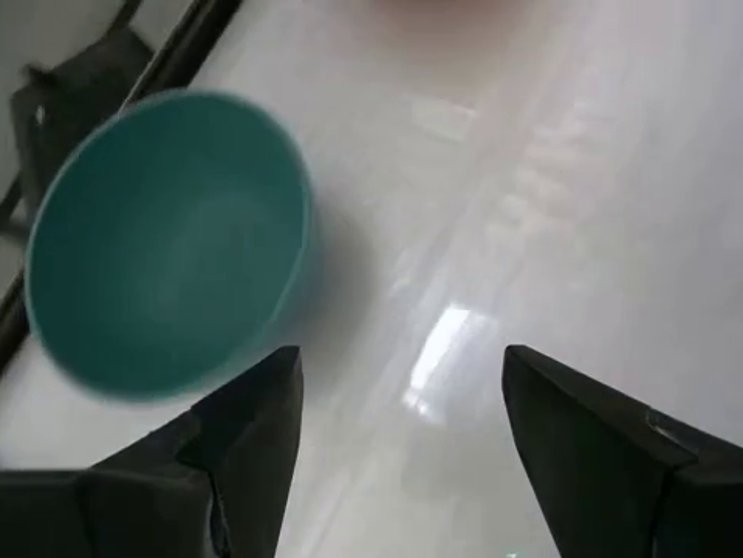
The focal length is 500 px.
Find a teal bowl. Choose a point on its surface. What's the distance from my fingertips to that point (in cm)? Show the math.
Where the fingertips would meet: at (402, 371), depth ~ 11.0 cm
Teal bowl: at (174, 231), depth ~ 29.3 cm
Forward = object depth - fingertip depth = 29.3 - 11.0 = 18.3 cm
Right of the fingertips ~ -11.6 cm
Down from the fingertips ~ -4.9 cm
Total distance = sqrt(forward**2 + right**2 + down**2) = sqrt(18.3**2 + (-11.6)**2 + (-4.9)**2) = 22.2 cm
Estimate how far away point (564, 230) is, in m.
0.255
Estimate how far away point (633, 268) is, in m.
0.240
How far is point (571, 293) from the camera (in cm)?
24.5
